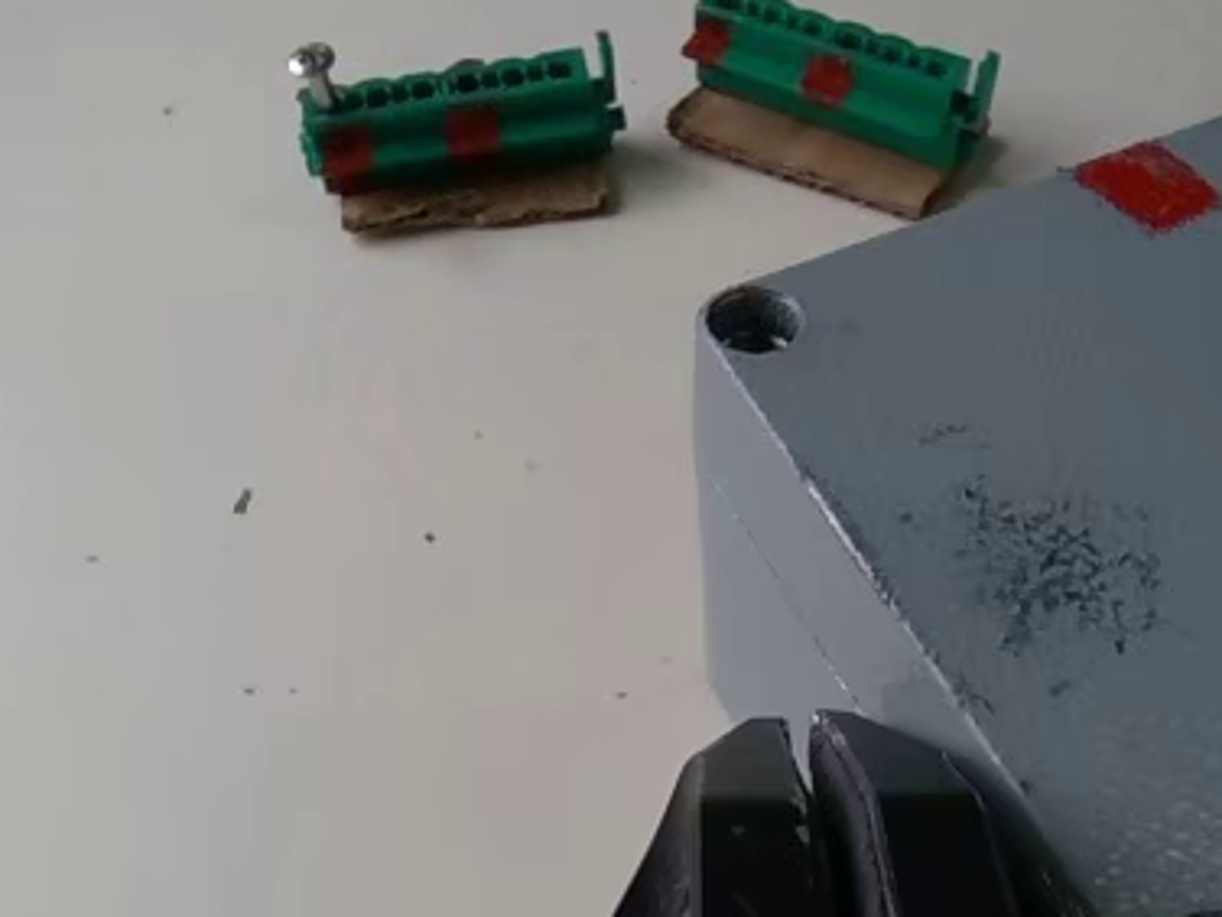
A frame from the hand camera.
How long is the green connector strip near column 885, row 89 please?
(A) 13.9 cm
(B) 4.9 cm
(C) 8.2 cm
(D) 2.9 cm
B
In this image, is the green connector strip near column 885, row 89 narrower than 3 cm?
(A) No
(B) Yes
B
